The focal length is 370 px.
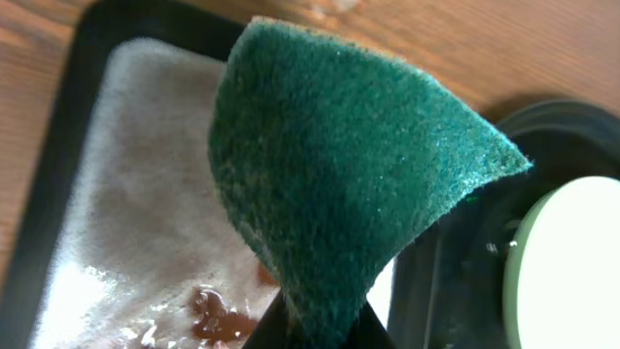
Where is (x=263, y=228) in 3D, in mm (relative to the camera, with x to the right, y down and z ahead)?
(-10, 11, 77)

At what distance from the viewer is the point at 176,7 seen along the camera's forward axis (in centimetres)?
17.2

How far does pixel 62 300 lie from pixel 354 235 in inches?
6.07

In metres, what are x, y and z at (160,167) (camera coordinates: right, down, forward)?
(-0.074, -0.003, 0.181)

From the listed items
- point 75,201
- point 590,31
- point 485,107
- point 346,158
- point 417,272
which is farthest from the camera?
point 590,31

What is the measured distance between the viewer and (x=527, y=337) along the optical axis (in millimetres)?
259

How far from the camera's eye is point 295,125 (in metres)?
0.08

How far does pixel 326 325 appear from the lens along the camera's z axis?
71 mm

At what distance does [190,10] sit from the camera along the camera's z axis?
0.17 metres

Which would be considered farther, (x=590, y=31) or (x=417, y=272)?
(x=590, y=31)

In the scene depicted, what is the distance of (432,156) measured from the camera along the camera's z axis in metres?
0.08

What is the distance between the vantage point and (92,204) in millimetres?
170

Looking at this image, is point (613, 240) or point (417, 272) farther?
point (613, 240)

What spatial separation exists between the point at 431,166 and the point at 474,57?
237mm

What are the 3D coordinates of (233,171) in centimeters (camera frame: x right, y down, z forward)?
(-1.7, -0.1, 8.1)

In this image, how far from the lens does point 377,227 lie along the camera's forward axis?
0.07 meters

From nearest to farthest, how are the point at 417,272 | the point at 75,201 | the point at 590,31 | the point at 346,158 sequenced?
the point at 346,158 < the point at 75,201 < the point at 417,272 < the point at 590,31

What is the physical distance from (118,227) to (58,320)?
1.81 inches

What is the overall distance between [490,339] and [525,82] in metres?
0.20

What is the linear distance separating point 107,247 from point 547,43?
36.0 cm

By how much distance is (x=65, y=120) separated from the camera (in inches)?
6.43

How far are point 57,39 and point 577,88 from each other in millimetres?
387

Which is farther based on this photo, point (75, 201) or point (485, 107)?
point (485, 107)
